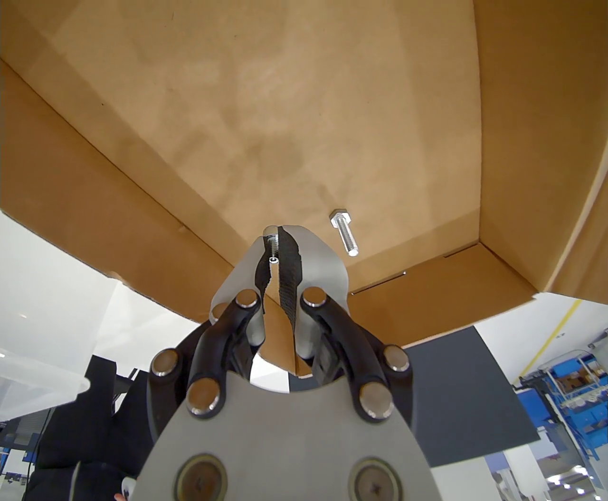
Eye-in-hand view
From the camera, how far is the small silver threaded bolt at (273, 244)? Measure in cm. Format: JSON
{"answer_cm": 12.9}
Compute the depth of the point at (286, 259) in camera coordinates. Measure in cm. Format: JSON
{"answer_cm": 11.9}
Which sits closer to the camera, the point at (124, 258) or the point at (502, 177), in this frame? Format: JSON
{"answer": "point at (124, 258)"}
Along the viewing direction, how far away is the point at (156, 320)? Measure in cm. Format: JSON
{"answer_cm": 25.6}
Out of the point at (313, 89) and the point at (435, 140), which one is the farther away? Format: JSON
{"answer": "point at (435, 140)"}
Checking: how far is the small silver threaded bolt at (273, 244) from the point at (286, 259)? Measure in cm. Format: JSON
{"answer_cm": 1.4}
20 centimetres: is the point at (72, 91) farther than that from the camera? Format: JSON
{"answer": false}
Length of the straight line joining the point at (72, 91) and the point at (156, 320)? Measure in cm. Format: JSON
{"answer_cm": 22.8}
